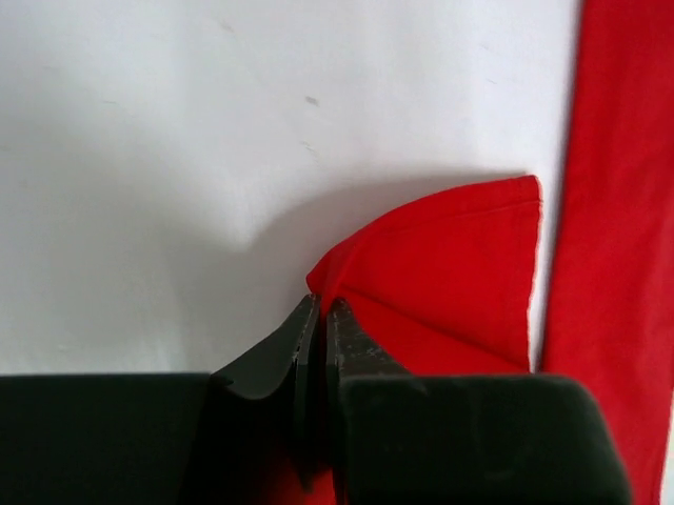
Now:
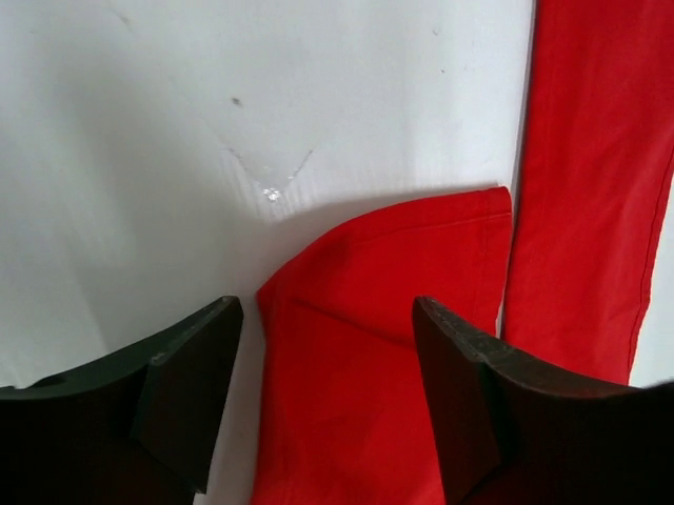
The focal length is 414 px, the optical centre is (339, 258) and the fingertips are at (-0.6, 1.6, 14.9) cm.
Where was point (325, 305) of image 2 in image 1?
[372, 291]
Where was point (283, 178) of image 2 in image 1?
[344, 163]
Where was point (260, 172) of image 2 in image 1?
[325, 158]
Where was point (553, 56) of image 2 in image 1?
[595, 71]
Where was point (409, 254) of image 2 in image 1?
[449, 241]
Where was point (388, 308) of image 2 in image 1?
[430, 296]
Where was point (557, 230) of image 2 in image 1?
[597, 237]
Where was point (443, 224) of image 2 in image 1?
[481, 212]
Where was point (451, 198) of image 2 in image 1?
[489, 187]
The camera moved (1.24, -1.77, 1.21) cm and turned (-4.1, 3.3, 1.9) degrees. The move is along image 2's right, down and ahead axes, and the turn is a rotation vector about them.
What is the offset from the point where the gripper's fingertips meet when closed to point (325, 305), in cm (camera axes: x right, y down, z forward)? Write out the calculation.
Same point in image 1: (372, 291)
Lens distortion: small
Without the rotation = (372, 291) rotated by (4.1, -3.3, -1.9) degrees = (349, 261)
Parallax in y = 261 - 305 = -44 px
Pixels from centre = 261 - 258 = 3 px
Depth = (focal length × move down - pixels from centre × move ahead) / parallax = (414 × (-1.77) - 3 × 1.21) / (-44) = (-732.78 - 3.63) / (-44) = -736.41 / (-44) = 16.7 cm
Right of the camera = (x - centre x) × depth / focal length = (325 - 339) × 16.7 / 414 = -0.6 cm
Down from the camera = (y - centre y) × depth / focal length = (305 - 258) × 16.7 / 414 = 1.9 cm
Offset = (right, down, depth) - fingertips = (-0.6, 1.9, 16.7) - (-0.6, 1.6, 14.9) = (0.0, 0.3, 1.8) cm
Between the fingers? maybe
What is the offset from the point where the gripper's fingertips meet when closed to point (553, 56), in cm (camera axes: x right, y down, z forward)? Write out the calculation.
Same point in image 1: (595, 71)
Lens distortion: small
Without the rotation = (595, 71) rotated by (4.1, -3.3, -1.9) degrees = (565, 33)
Parallax in y = 33 - 56 = -23 px
Pixels from centre = 33 - 258 = -225 px
Depth = (focal length × move down - pixels from centre × move ahead) / parallax = (414 × (-1.77) - (-225) × 1.21) / (-23) = (-732.78 - (-272.25)) / (-23) = -460.53 / (-23) = 20.0 cm
Right of the camera ≈ 10.5 cm
Down from the camera ≈ -9.9 cm
Offset = (right, down, depth) - fingertips = (10.5, -9.9, 20.0) - (-0.6, 1.6, 14.9) = (11.1, -11.5, 5.1) cm
Between the fingers? no
